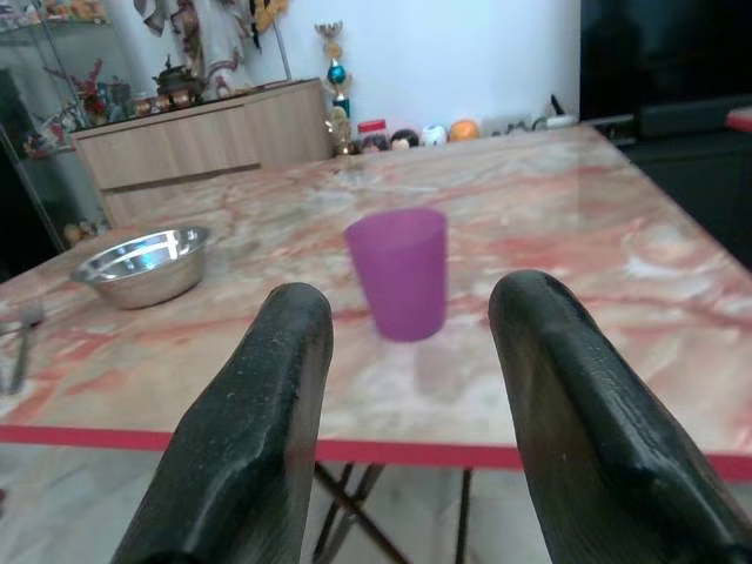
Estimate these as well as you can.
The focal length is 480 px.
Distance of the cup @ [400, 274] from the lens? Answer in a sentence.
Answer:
It's 31.7 centimeters away.
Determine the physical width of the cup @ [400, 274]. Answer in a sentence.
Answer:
I'd put it at 6.2 centimeters.
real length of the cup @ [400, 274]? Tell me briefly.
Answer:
Maybe 9.9 centimeters.
